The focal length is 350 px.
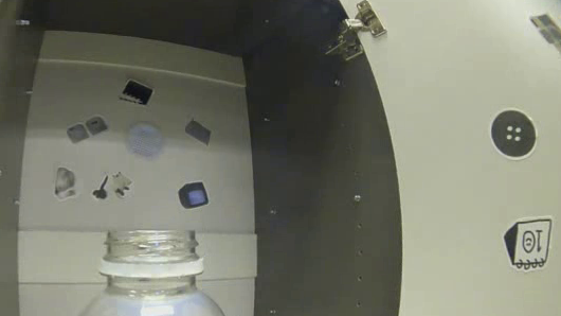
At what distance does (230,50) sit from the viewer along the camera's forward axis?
2.019 ft

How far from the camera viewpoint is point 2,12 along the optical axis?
5.80 inches

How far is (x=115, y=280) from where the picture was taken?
3.83 inches

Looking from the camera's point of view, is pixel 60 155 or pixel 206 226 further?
pixel 206 226

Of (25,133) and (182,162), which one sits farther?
(182,162)

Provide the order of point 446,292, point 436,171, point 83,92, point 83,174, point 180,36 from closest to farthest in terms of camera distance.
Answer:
point 446,292 → point 436,171 → point 83,174 → point 83,92 → point 180,36

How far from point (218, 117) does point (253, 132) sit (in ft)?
0.213

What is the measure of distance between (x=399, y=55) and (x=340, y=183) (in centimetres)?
18.8

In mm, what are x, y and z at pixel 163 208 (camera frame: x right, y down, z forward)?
(-164, 79, 456)

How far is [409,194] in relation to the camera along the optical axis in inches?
12.56

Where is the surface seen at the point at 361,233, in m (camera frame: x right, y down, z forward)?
(0.093, 0.088, 0.367)

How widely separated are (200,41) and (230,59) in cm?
7.7

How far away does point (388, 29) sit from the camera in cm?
35.2

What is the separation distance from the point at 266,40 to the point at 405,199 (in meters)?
0.395

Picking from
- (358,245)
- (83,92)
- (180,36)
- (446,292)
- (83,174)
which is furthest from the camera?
(180,36)

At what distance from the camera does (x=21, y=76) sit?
28.1 cm

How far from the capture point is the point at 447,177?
0.286 meters

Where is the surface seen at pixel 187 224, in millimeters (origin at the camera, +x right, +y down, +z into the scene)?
(-132, 107, 468)

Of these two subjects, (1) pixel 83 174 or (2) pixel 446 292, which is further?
(1) pixel 83 174

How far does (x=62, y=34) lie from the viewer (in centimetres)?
45.6

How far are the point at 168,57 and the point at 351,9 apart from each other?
0.331 m

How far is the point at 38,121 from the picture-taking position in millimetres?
395

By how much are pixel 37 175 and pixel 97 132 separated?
0.377ft
